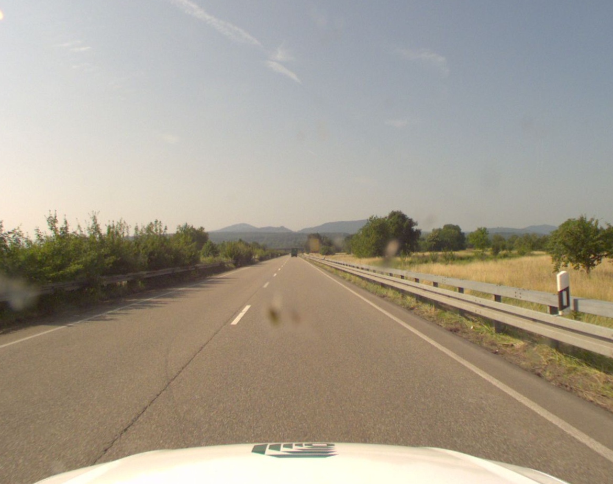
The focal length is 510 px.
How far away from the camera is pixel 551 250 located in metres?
35.4

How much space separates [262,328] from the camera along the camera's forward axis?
1021 cm

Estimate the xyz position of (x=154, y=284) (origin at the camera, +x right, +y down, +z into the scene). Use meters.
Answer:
(-7.32, 2.04, 23.98)

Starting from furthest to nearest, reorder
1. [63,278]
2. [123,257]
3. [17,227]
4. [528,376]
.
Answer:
[123,257]
[63,278]
[17,227]
[528,376]

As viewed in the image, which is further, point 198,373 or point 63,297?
point 63,297

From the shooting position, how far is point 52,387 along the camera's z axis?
18.9ft

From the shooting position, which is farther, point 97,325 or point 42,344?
point 97,325

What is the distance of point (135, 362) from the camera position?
23.1ft

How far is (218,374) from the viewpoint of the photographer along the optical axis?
6347 mm

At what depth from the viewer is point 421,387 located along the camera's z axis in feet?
19.0

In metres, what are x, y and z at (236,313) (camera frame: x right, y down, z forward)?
(-1.83, 1.80, 12.93)

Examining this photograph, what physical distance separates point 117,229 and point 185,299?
5.77 metres

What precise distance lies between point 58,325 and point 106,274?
7492mm

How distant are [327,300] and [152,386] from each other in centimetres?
1089

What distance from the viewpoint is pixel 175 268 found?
28.3m

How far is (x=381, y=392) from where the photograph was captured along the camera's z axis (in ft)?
18.4

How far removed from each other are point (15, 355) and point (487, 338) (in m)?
8.05

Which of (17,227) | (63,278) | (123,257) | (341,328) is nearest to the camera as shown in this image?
(341,328)

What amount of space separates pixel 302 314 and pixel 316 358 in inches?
202

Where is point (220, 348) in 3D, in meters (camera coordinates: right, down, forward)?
(-1.41, 1.69, 8.07)

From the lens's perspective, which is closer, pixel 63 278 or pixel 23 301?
pixel 23 301

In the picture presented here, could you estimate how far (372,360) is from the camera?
23.7 ft

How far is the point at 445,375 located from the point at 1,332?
8964 mm
